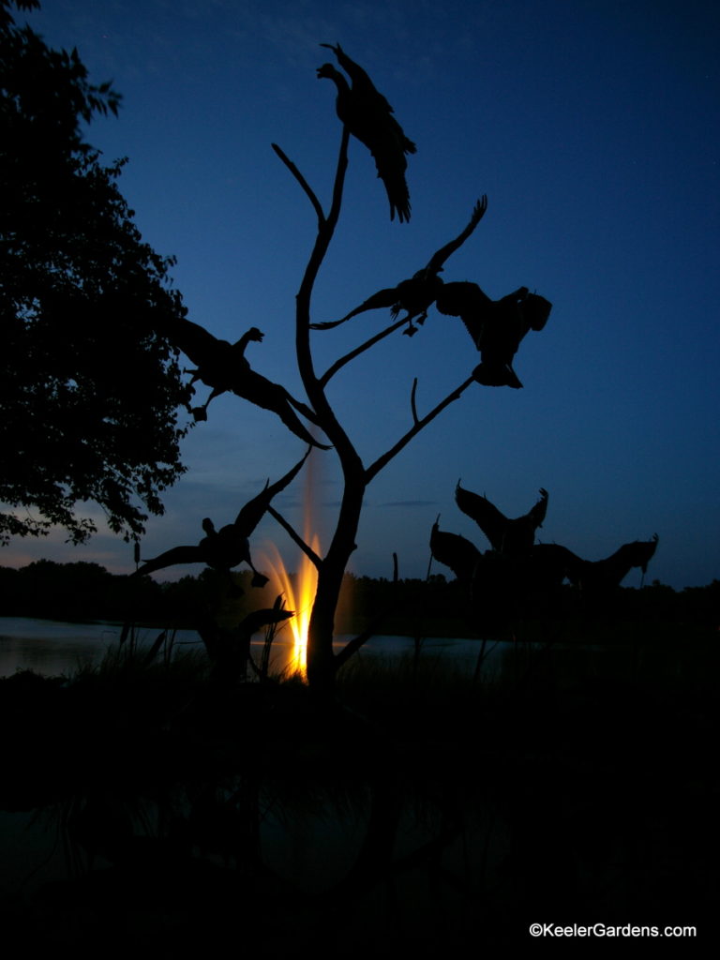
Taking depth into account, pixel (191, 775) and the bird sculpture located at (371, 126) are 3.7 metres apart.
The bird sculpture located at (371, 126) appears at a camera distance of 3.7 metres.
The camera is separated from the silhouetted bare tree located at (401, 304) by 3.9 metres.
